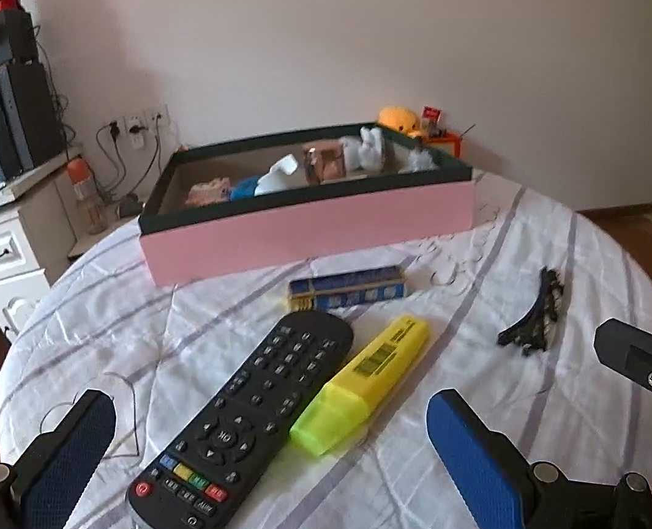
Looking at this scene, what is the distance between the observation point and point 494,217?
13.51 inches

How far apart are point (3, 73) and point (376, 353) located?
49.26 inches

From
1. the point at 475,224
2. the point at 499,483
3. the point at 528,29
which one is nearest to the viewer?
the point at 499,483

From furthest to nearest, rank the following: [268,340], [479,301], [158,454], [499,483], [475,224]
[475,224] > [479,301] > [268,340] > [158,454] > [499,483]

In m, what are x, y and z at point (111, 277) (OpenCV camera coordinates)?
(-0.183, 0.010, 0.288)

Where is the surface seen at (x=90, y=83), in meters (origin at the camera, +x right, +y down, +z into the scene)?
(-0.826, -0.686, 1.066)

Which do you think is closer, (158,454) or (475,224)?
(158,454)

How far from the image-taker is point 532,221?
33.0cm

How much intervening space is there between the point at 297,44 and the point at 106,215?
2.986 ft

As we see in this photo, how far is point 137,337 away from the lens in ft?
0.73

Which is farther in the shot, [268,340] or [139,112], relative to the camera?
[139,112]

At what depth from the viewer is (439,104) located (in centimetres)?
142.9

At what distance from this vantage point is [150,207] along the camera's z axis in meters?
0.29

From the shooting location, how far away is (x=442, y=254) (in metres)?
0.29

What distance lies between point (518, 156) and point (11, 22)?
7.004 feet

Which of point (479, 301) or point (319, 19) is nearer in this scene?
point (479, 301)

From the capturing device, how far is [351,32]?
122.1 cm

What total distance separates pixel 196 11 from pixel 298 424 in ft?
4.55

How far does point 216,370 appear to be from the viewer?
196 millimetres

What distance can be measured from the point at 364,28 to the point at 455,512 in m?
1.48

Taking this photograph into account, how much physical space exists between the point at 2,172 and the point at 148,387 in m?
1.16

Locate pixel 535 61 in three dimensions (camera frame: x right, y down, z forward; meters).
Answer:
(1.035, -0.961, 1.408)

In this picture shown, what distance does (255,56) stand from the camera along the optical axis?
1190 millimetres
